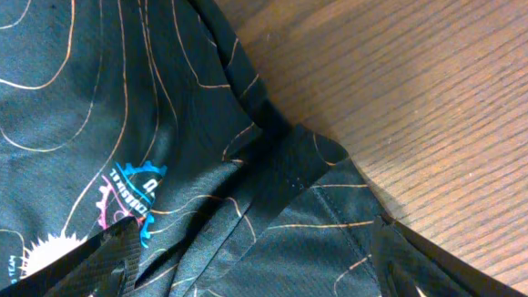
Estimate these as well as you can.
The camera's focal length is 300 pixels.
Operator: What is the up/down distance the TCP must travel in the tool frame to align with the black fabric located at (126, 127)?
Robot: Up by 0.023 metres.
Operator: How far do the fingertips need to slide left or right to match up with the black fabric located at (126, 127)?
Robot: Left by 0.051 metres.
Operator: Tool tip moves 0.02 metres along its heading. Still short of the black fabric located at (126, 127) afterwards? True or false?
Robot: True.
